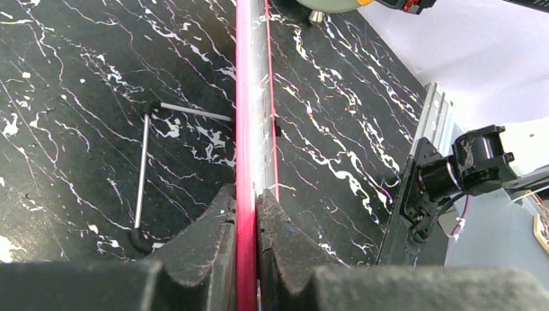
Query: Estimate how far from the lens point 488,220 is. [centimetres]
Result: 78.1 centimetres.
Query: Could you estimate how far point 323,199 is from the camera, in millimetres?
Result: 518 millimetres.
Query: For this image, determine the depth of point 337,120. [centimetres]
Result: 60.0 centimetres.
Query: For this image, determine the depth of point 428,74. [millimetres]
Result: 844 millimetres.
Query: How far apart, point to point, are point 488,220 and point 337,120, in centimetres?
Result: 41.2 centimetres.
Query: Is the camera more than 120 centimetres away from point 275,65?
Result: No.
